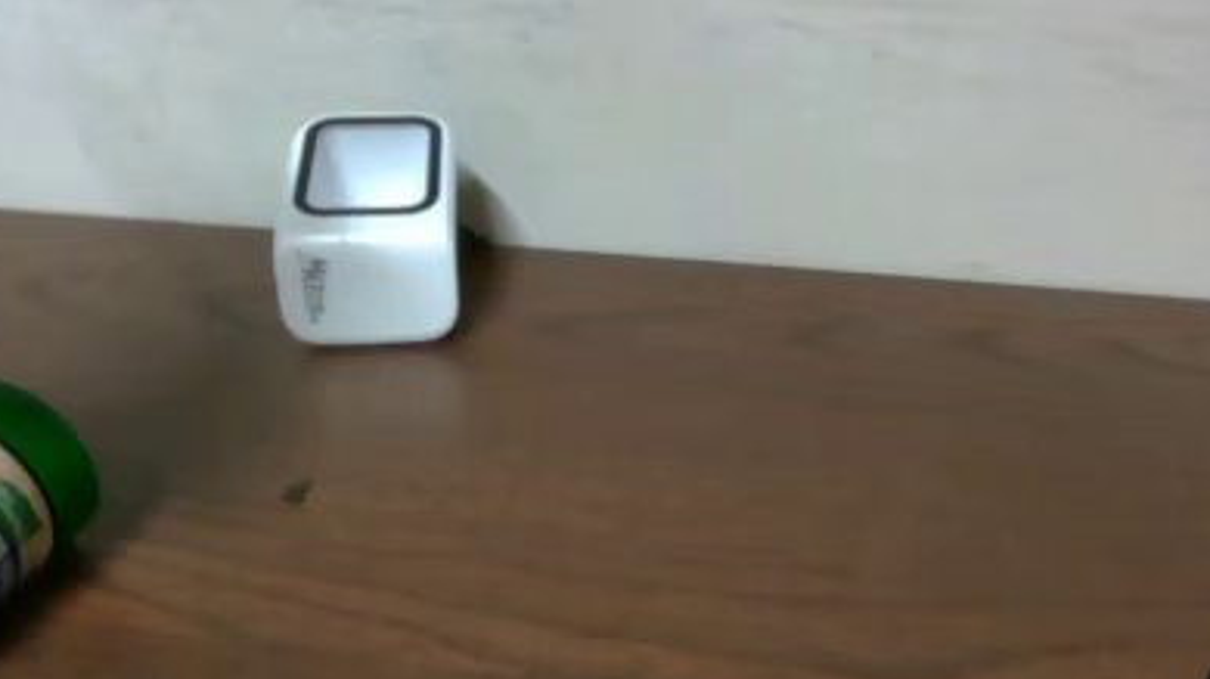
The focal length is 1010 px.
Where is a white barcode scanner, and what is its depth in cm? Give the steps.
Position in the image: (370, 230)
Endpoints: (274, 229), (457, 229)
Size in pixels = 457 - 274 = 183 px
Real size ≈ 8.8 cm
Distance = focal length * real size / size in pixels = 1010 * 8.8 / 183 = 48.6 cm
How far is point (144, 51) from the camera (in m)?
0.604
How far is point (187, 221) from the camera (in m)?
0.655
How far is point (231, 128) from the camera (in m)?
0.621
